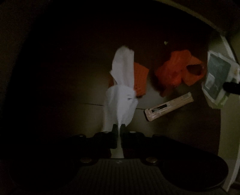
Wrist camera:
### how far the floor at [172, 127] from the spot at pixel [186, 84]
around 13.6 centimetres

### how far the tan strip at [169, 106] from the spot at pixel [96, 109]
around 18.1 centimetres

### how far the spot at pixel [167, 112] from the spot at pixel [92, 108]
around 18.7 centimetres

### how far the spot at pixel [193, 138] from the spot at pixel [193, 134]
around 1.1 centimetres

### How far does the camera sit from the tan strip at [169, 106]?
around 26.6 centimetres

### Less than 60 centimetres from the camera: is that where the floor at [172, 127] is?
yes

